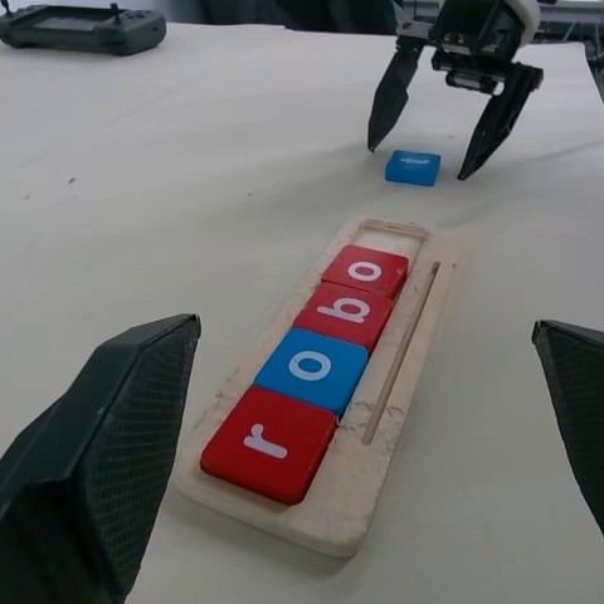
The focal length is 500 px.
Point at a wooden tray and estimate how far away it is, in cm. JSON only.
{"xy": [329, 522], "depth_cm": 13.0}
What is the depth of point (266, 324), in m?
0.209
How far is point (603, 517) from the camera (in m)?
0.077
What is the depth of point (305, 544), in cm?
12.9
